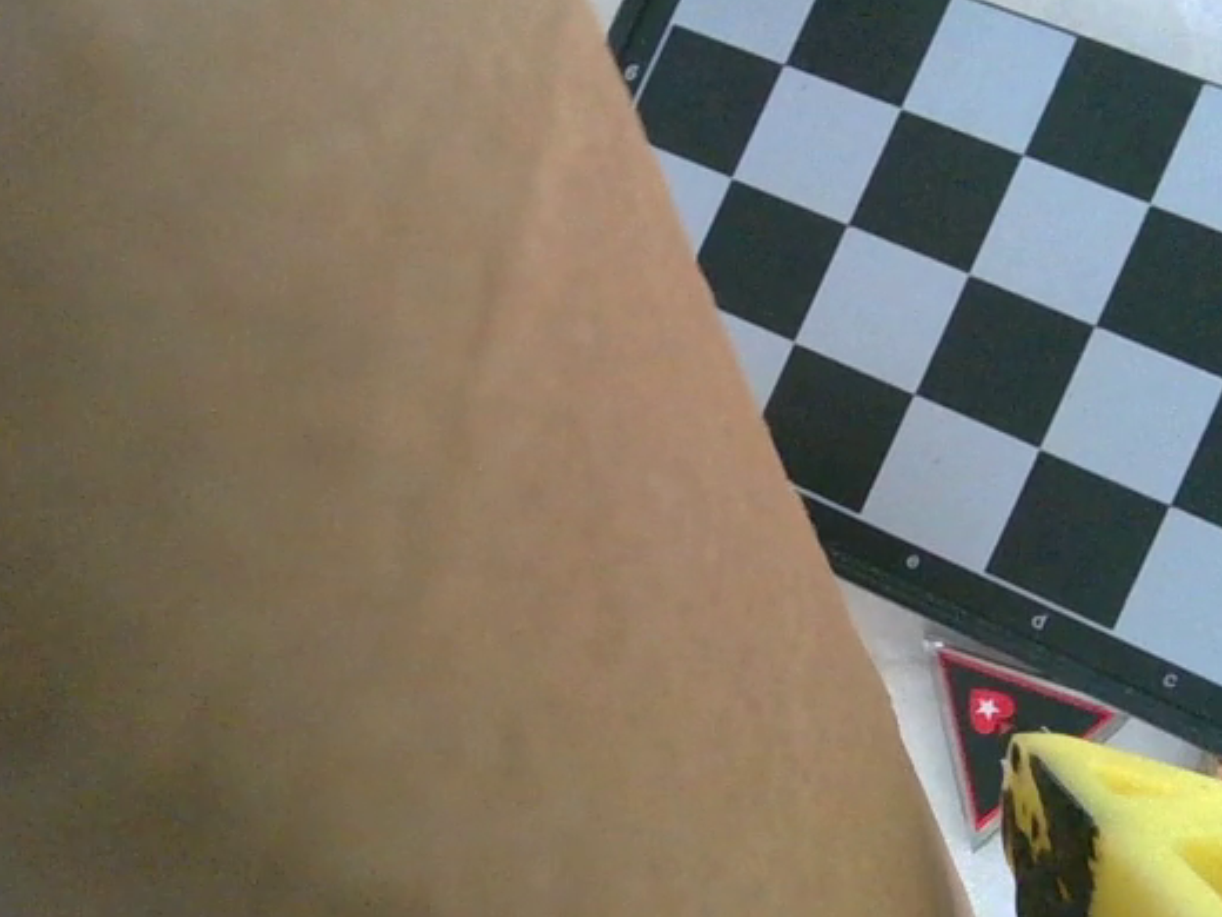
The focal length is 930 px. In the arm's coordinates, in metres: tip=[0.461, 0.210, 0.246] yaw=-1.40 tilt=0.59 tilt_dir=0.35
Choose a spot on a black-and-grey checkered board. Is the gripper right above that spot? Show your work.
Black-and-grey checkered board: at (1089, 316)
Where the gripper would land: (808, 627)
Error right in the image: about 0.084 m
Error up in the image: about 0.091 m
Image right, in the arm's axes = (cos(yaw), sin(yaw)) = (cos(-1.40), sin(-1.40)) = (0.170, -0.985)
Image up, in the arm's axes = (-sin(yaw), cos(yaw)) = (0.985, 0.170)
Move = error right * image right + error up * image up = 0.084 * (0.170, -0.985) + 0.091 * (0.985, 0.170) = (0.104, -0.067) m
Goal = tip + move = (0.461, 0.210) + (0.104, -0.067) = (0.565, 0.143) m
Distance to move = sqrt(0.104^2 + (-0.067)^2) = 0.124 m
Lined up (within 0.02 m)? 0.124 >= 0.02, so no
